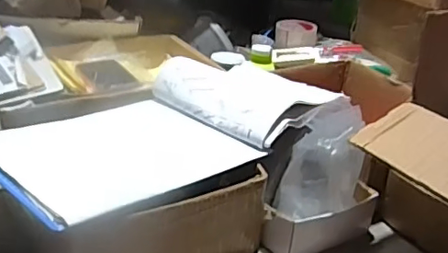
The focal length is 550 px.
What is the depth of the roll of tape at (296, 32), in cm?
117.1
